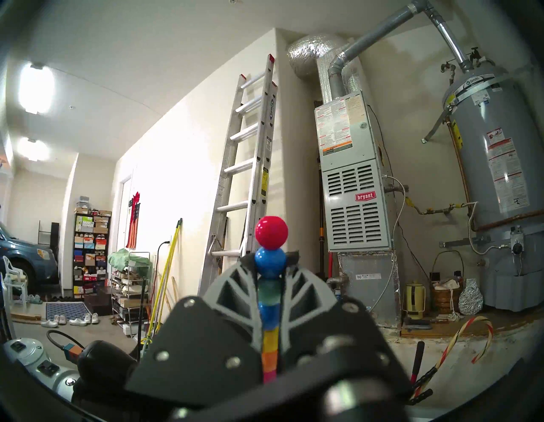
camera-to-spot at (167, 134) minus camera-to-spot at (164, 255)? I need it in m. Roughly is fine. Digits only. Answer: 0.5
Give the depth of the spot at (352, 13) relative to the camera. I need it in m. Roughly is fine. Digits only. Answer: 1.6
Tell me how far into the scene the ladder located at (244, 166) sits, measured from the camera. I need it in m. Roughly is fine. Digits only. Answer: 1.4
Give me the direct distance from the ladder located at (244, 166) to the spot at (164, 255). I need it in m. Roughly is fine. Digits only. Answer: 1.6
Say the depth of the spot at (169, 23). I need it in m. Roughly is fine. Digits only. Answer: 1.7
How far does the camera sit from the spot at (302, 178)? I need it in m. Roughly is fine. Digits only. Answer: 1.7
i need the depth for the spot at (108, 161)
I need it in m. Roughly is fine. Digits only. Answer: 4.3
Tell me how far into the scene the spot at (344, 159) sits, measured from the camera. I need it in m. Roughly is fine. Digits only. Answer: 1.3
